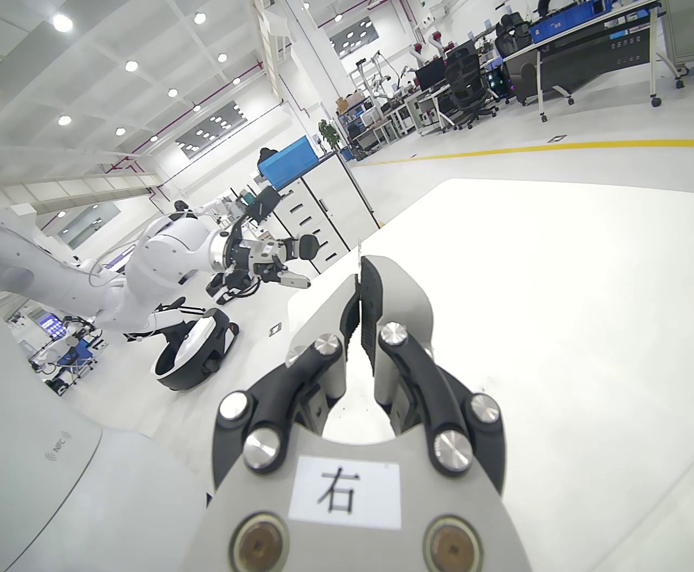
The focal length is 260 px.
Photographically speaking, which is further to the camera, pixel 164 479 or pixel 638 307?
pixel 164 479

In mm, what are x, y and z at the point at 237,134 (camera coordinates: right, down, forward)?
(-2724, -3298, 5988)

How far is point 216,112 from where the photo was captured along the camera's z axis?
595.5 centimetres

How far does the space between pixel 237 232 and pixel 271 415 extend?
0.44 meters

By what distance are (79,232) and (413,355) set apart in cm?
803.8

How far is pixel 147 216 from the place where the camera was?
232.42 inches

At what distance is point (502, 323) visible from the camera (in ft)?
1.01

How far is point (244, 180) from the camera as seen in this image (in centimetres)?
622.7

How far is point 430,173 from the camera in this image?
329.4cm

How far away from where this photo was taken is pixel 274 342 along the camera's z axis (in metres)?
2.31

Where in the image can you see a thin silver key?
[359, 253]

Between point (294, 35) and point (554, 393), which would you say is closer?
point (554, 393)

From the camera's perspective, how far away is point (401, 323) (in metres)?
0.10

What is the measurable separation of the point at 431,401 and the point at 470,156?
3.53 meters

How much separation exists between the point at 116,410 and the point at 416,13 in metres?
9.32

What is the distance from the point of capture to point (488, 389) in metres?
0.26

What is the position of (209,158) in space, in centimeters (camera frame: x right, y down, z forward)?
(-339.0, -269.4, 594.2)

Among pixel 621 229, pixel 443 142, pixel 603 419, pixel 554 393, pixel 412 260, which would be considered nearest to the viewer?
pixel 603 419
